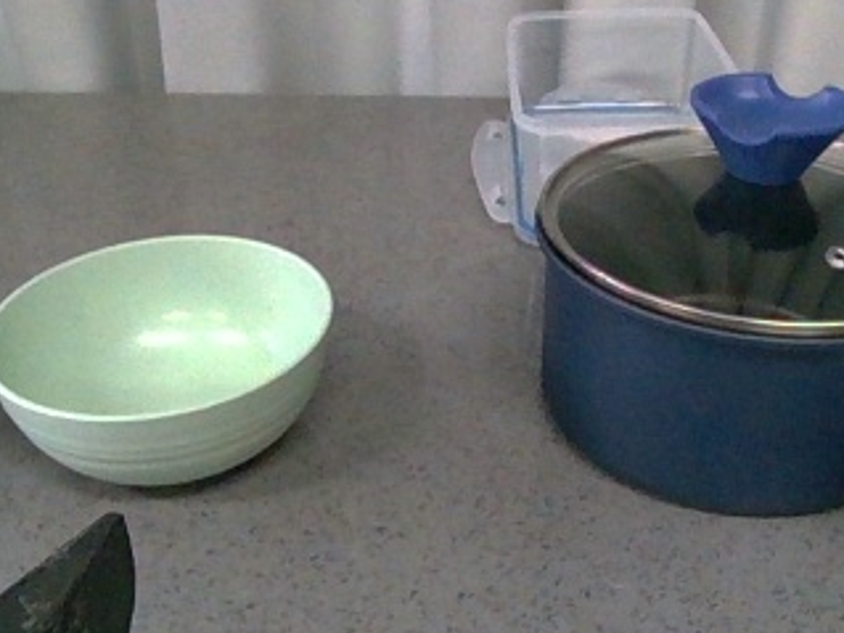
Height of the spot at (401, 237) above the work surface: 0.0 inches
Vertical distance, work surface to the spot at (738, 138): 5.0 inches
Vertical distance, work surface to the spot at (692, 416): 1.8 inches
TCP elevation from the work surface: 7.8 inches
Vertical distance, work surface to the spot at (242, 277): 1.6 inches
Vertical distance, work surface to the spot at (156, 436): 1.8 inches
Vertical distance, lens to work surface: 10.6 inches
